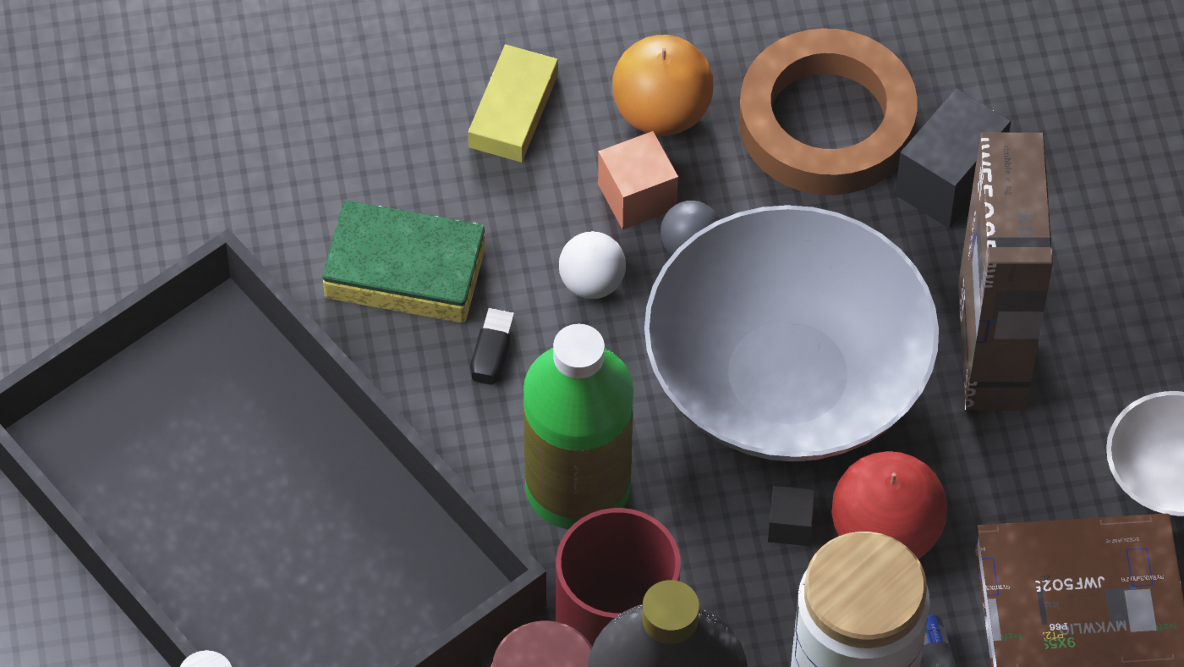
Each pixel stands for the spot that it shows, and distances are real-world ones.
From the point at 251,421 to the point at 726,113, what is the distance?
1.261ft

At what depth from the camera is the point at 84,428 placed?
2659mm

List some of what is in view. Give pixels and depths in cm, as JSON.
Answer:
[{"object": "block", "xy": [945, 157], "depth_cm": 271.2}, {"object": "cube", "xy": [637, 179], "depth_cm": 271.6}]

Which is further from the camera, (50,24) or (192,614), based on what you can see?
(50,24)

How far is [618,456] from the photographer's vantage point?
8.433 feet

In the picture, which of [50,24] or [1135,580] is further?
[50,24]

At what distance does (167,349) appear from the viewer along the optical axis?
2690mm

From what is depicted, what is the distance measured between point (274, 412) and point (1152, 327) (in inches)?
22.10

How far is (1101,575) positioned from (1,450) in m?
0.680

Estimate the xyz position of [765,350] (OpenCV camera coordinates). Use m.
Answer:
(0.110, 0.011, 2.691)

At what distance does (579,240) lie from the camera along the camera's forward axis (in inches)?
105.91

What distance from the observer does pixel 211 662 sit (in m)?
2.320

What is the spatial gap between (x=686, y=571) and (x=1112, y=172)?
40.9 cm

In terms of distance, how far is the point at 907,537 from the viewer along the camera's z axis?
256.9 cm

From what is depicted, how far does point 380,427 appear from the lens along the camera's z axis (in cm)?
264.0

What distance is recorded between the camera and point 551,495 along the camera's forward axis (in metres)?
2.598

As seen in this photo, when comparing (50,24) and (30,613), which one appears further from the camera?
(50,24)

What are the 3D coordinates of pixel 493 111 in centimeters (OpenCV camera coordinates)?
(-6.4, -14.5, 276.7)
